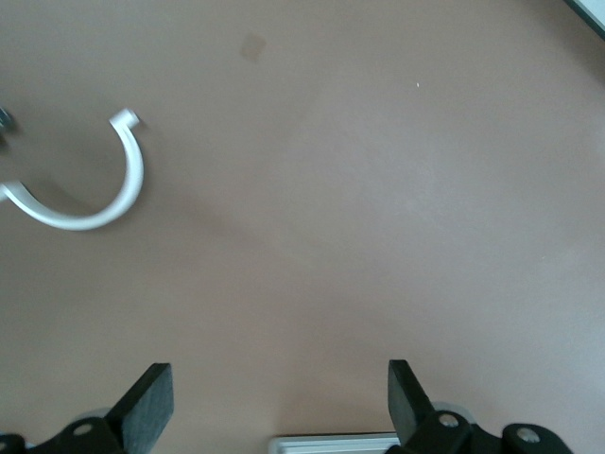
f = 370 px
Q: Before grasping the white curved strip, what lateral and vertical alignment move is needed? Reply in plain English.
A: Correction is 20.8 centimetres to the left and 17.1 centimetres up.
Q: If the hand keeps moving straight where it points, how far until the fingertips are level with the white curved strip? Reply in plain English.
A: Around 29.2 centimetres to go.
